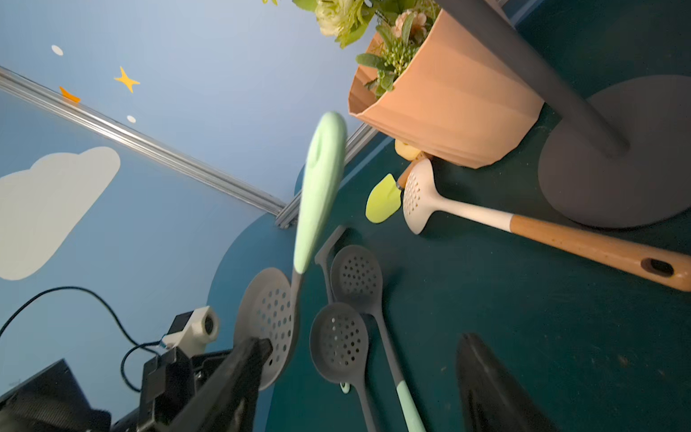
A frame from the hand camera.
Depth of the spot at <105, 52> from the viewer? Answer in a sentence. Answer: The distance from the camera to the spot at <105, 52> is 58.8 centimetres.
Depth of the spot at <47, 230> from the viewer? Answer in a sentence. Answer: The distance from the camera to the spot at <47, 230> is 62.8 centimetres.
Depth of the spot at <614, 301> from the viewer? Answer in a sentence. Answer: The distance from the camera to the spot at <614, 301> is 23.6 centimetres.
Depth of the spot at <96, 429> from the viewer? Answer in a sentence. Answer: The distance from the camera to the spot at <96, 429> is 27.4 centimetres.
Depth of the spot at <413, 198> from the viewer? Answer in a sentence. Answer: The distance from the camera to the spot at <413, 198> is 42.8 centimetres.
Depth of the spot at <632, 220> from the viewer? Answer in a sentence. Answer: The distance from the camera to the spot at <632, 220> is 23.9 centimetres.
